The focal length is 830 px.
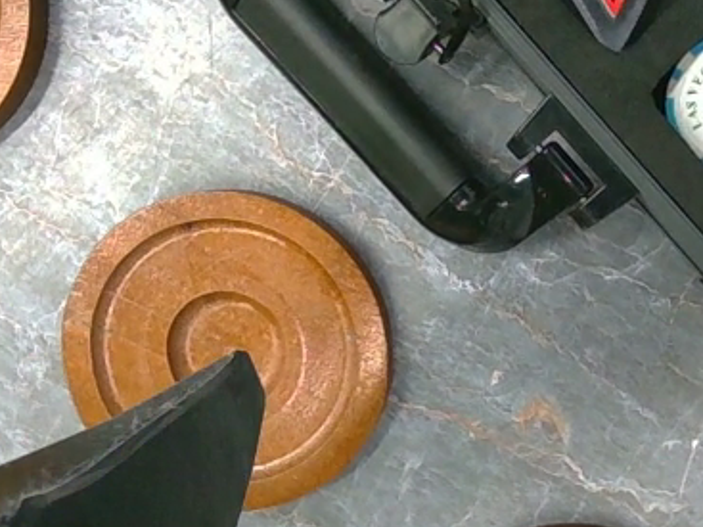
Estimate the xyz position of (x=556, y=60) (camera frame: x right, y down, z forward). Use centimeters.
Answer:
(5.5, -5.4, 21.6)

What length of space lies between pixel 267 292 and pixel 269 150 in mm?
47

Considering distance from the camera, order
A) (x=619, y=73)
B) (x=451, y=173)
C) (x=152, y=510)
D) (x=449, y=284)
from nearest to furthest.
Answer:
(x=152, y=510) < (x=619, y=73) < (x=451, y=173) < (x=449, y=284)

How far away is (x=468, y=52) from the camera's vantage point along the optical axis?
0.884 feet

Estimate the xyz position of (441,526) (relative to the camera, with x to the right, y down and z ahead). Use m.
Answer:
(0.033, 0.093, 0.292)

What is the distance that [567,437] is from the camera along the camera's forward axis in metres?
0.280

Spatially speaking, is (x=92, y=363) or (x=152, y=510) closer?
(x=152, y=510)

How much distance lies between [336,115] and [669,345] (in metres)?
0.134

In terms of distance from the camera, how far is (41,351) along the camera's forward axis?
0.310 m

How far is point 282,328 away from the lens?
0.286m

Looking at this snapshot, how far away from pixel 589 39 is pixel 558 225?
75 millimetres

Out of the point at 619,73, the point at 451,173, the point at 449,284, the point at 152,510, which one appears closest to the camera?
the point at 152,510

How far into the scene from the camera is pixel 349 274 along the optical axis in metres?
0.276

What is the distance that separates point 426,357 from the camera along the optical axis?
0.285 m

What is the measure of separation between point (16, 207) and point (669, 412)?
23.4 cm

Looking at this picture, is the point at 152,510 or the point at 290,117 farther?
the point at 290,117

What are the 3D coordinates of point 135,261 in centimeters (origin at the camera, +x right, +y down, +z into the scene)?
(-6.9, -0.1, 29.0)

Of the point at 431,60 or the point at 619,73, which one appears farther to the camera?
the point at 431,60

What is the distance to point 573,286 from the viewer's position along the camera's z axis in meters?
0.273

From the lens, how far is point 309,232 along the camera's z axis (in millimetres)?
276

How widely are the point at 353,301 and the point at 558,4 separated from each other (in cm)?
11.5

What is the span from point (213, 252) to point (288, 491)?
3.34 inches

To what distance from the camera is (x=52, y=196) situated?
30.2cm
